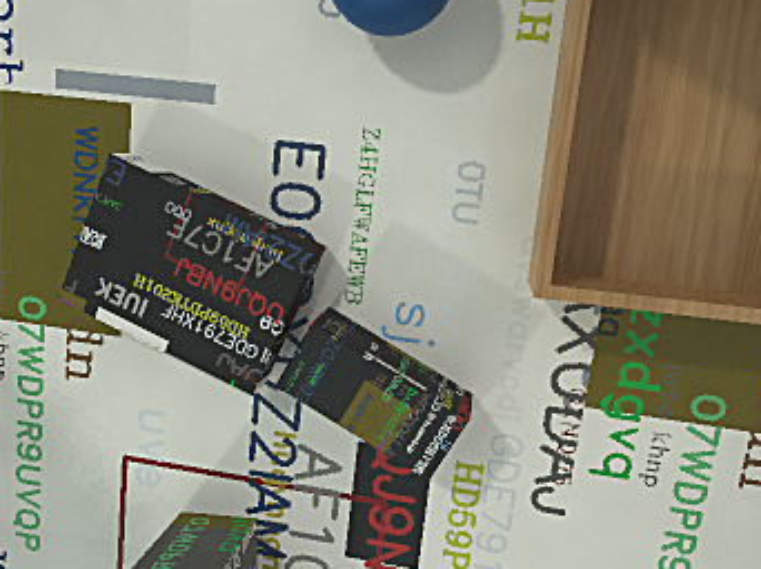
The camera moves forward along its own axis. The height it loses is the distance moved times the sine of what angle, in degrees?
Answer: ~78°.
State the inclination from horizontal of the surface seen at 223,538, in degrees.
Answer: ~90°.
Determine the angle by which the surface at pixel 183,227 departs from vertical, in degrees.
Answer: ~90°.
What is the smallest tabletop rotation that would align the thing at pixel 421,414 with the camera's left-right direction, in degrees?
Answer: ~30°.
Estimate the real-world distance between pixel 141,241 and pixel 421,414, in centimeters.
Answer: ~11.6 cm.
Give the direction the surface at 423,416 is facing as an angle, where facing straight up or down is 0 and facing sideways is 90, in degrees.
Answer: ~0°.
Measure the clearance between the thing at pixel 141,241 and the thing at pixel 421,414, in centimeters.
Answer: ~0.7 cm.
